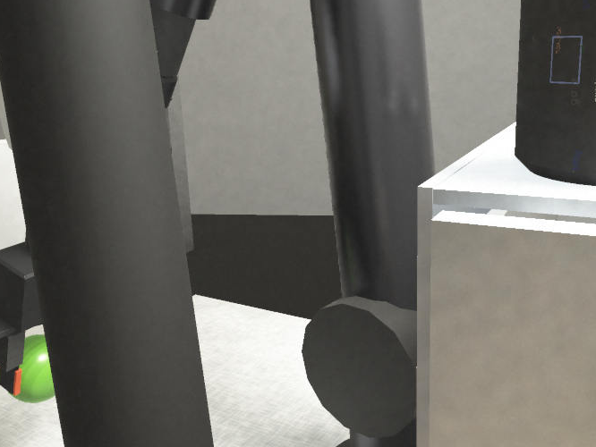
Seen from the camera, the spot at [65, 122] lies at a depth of 0.249 metres.
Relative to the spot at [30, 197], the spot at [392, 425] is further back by 0.236 metres.
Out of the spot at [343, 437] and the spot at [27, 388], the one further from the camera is the spot at [343, 437].
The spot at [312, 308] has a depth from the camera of 2.528 metres.
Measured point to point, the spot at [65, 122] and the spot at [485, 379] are 0.188 metres apart.
